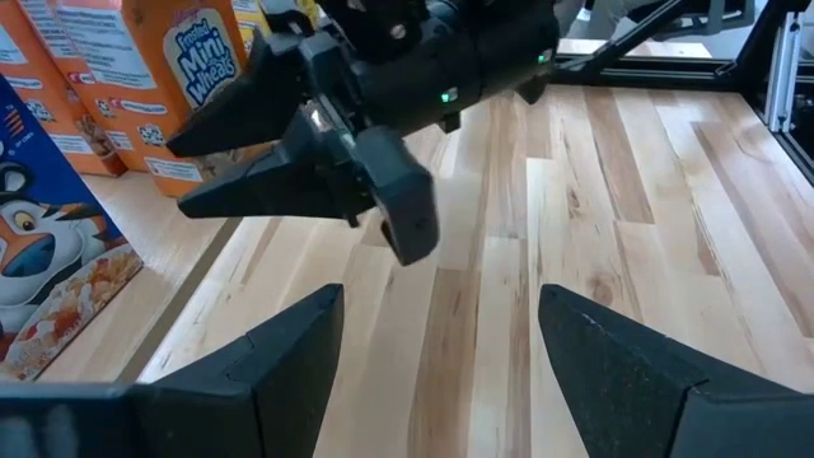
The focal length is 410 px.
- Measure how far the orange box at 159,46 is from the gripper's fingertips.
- The Euclidean distance from the gripper fingertips to the orange box at 159,46 is 7.8 inches.
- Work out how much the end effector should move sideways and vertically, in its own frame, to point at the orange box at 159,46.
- The alignment correction needed for the orange box at 159,46 in the gripper's own frame is 5.3 inches left and 2.9 inches up.
